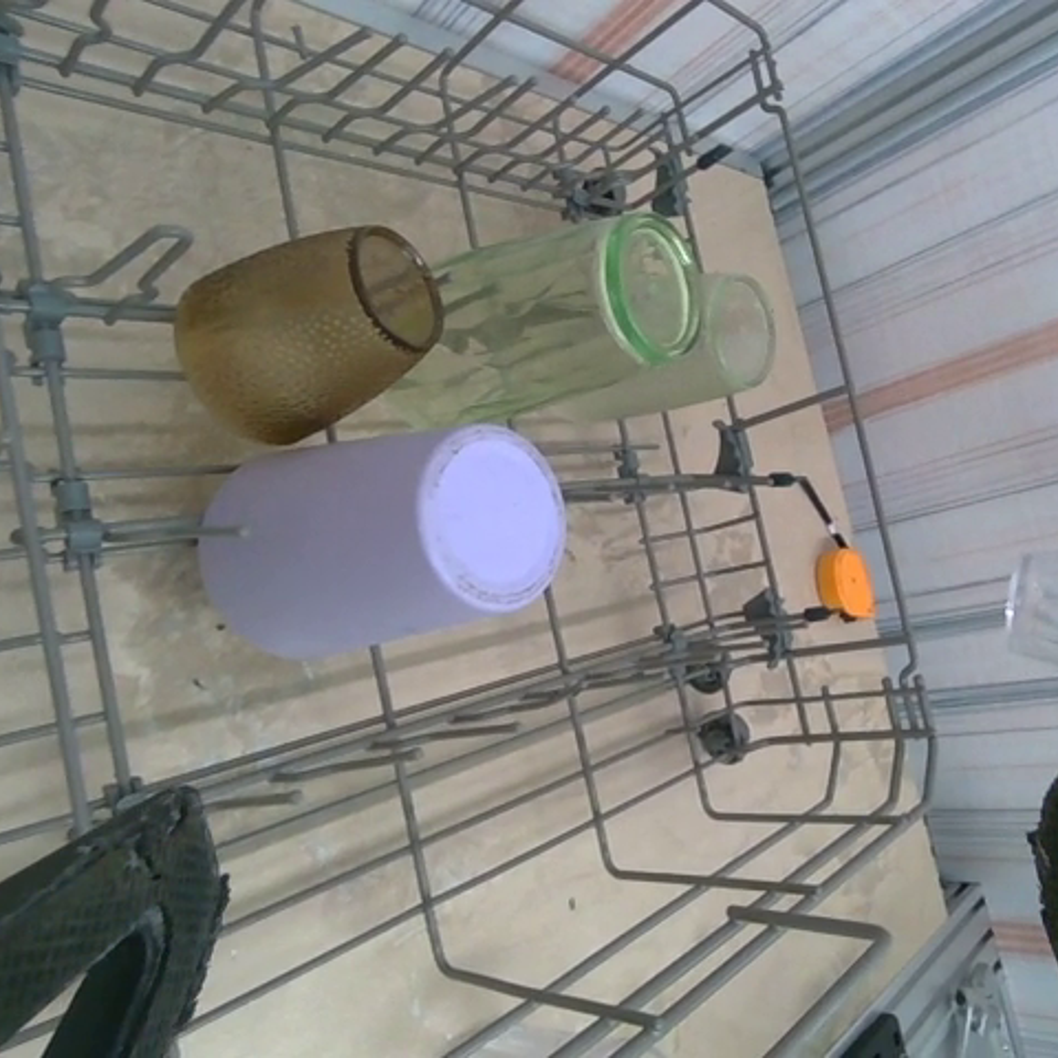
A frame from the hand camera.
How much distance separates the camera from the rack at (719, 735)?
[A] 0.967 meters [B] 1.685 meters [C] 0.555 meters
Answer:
C
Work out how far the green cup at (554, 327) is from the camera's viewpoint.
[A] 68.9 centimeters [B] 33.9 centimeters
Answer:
B
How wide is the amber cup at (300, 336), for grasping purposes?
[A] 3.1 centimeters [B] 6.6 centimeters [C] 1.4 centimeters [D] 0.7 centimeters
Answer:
B
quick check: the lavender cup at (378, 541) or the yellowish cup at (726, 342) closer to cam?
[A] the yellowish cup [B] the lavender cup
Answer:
B
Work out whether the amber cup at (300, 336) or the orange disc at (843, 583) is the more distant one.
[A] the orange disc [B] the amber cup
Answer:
A
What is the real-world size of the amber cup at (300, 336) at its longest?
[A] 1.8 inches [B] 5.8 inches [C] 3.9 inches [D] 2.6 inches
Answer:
C
